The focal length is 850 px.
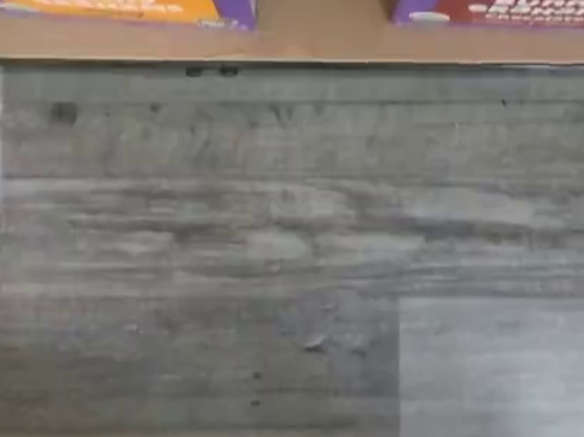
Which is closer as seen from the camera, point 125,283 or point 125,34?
point 125,34

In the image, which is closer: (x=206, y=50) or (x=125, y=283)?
(x=206, y=50)

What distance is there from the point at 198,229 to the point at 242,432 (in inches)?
5.05

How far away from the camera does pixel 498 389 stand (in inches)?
21.04

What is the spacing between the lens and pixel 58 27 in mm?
465

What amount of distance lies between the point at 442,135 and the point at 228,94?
13.7cm

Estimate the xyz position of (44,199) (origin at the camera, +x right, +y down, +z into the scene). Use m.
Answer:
(-0.153, -0.012, 0.536)

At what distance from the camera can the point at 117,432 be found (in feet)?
1.764

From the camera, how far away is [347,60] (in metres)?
0.467

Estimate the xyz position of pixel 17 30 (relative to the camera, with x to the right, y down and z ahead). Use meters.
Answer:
(-0.149, -0.102, 0.467)

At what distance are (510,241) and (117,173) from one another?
0.817 ft

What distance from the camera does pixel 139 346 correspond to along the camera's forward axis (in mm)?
536

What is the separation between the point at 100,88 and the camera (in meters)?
0.535

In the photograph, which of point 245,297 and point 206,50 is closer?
point 206,50

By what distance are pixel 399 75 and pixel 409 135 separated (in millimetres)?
38

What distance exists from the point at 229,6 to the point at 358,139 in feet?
0.508

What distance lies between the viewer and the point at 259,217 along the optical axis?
1.754 feet

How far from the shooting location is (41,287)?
53.7cm

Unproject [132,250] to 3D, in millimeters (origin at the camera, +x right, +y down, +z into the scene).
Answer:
(-99, 20, 536)

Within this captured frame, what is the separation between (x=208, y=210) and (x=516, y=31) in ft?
0.698

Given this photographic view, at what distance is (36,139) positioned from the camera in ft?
1.758
